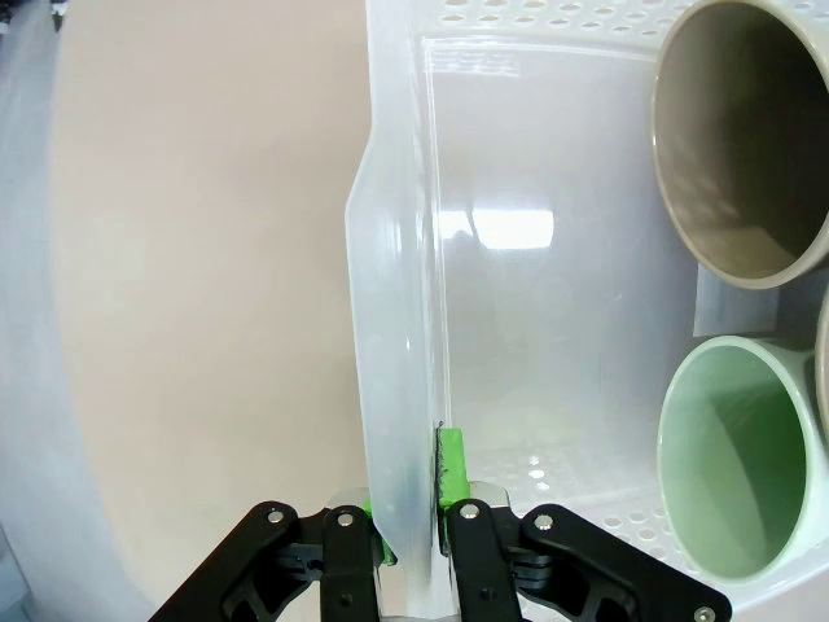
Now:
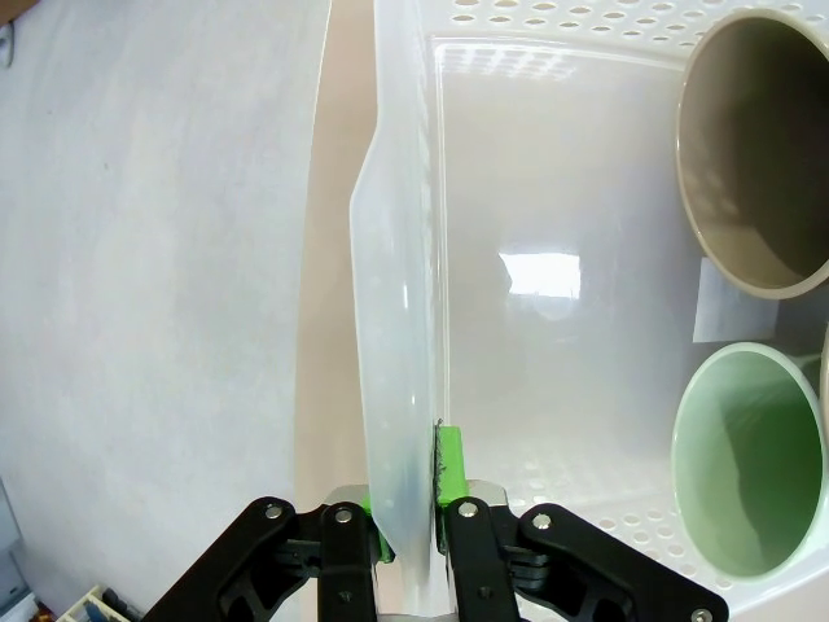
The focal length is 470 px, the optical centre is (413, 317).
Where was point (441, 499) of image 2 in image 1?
on the gripper
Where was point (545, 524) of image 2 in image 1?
on the gripper
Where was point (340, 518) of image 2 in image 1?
on the gripper
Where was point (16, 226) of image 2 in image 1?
out of view
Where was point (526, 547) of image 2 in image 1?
on the gripper
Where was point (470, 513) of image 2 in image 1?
on the gripper
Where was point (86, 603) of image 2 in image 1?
out of view
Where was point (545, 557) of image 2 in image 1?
on the gripper
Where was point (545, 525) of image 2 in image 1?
on the gripper
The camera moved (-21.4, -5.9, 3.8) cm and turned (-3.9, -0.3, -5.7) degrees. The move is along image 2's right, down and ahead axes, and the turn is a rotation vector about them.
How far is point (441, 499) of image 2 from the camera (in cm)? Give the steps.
In image 1: it moves with the camera, so can't triangulate
Depth: about 10.8 cm
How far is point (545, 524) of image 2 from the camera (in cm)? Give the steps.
In image 1: it moves with the camera, so can't triangulate
Depth: about 9.6 cm
